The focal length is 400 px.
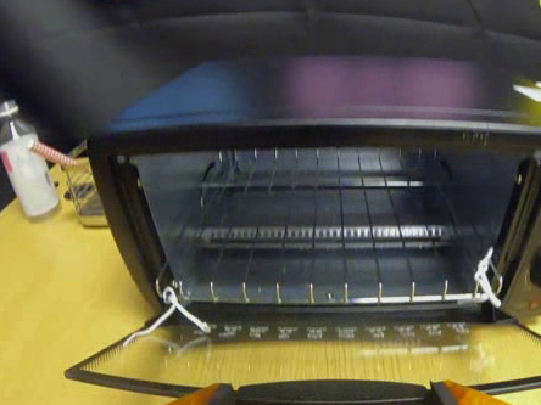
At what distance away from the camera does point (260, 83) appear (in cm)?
26.9

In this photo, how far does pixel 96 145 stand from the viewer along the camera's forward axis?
21.1cm

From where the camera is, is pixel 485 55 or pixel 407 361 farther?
pixel 485 55

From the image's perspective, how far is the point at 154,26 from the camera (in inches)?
26.69

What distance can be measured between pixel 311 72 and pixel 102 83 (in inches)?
23.66

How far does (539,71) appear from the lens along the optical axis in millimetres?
663

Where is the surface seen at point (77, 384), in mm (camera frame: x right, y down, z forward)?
(-161, 160, 261)

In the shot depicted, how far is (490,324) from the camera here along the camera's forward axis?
26.8 cm

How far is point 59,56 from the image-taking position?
27.08 inches

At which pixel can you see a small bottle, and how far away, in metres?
(26, 164), 0.467 metres

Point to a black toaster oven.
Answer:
[364, 190]

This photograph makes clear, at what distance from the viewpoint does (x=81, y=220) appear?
47.0 cm

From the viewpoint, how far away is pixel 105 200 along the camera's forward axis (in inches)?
9.10

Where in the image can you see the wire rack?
[329,246]

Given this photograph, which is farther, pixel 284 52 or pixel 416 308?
pixel 284 52

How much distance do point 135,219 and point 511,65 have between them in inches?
30.90

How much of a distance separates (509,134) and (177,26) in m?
0.679

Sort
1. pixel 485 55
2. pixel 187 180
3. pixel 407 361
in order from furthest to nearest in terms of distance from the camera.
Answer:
pixel 485 55, pixel 187 180, pixel 407 361

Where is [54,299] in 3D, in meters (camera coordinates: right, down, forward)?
(-0.224, 0.107, 0.353)

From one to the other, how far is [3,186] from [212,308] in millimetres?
757
